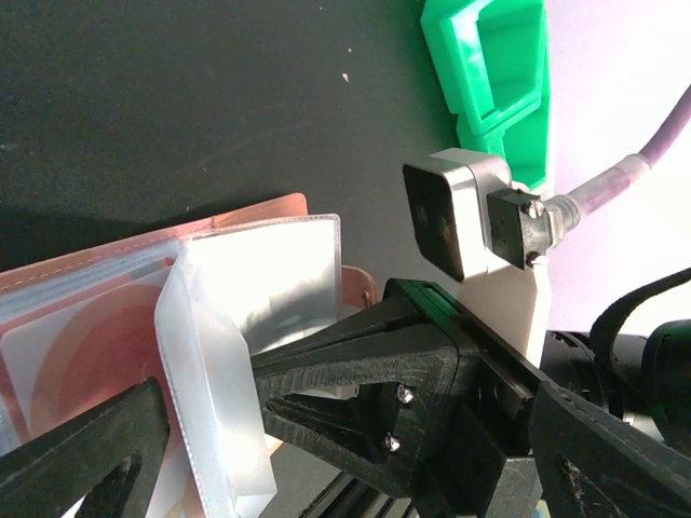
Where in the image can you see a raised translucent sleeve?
(211,367)

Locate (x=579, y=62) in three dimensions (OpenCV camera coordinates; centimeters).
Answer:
(36.6, -31.6, 66.0)

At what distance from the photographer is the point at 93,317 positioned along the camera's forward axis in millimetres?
117

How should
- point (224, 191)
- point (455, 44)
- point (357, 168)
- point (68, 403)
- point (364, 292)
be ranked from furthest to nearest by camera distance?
1. point (455, 44)
2. point (357, 168)
3. point (364, 292)
4. point (224, 191)
5. point (68, 403)

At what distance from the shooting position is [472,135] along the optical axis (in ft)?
1.340

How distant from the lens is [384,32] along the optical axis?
28.3cm

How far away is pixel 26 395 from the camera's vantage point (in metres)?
0.104

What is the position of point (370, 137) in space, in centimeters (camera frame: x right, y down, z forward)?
(1.5, -7.9, 26.8)

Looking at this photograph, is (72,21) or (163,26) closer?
(72,21)

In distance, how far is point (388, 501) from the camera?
29.6cm

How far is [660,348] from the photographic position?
16.0cm

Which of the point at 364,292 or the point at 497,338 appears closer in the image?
the point at 497,338

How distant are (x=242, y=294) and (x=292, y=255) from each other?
2.4 centimetres

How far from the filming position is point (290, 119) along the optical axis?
0.644ft

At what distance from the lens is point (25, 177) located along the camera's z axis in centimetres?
10.3

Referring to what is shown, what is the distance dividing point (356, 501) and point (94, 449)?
23.1cm

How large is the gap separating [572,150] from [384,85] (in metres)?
0.520

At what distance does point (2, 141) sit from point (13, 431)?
0.226ft
